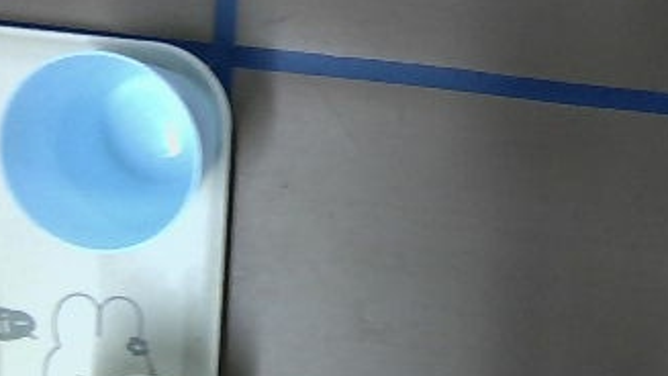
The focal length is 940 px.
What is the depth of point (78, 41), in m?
0.428
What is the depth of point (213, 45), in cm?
43.1
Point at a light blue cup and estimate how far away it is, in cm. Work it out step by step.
Position in the image: (99, 125)
Edge pixels: (76, 53), (125, 247)
Span in the image = sqrt((125 - 76)^2 + (247 - 53)^2) = 200 px
Actual span: about 8.5 cm
Depth = focal length * actual span / span in the image = 940 * 8.5 / 200 = 40.0 cm
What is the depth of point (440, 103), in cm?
43.6
